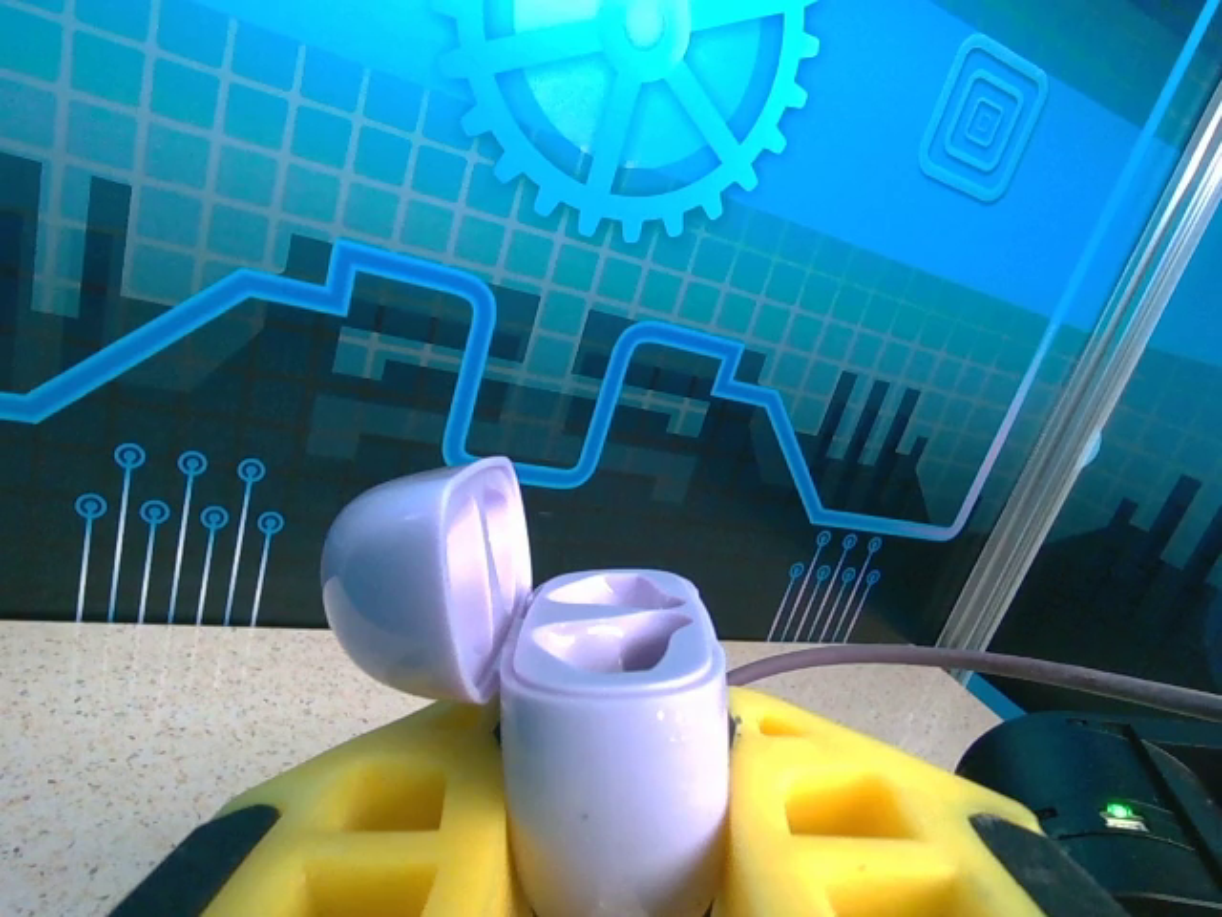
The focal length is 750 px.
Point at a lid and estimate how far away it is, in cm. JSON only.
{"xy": [426, 554], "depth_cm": 6.6}
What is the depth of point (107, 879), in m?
0.352
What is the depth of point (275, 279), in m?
0.483
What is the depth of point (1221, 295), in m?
0.722
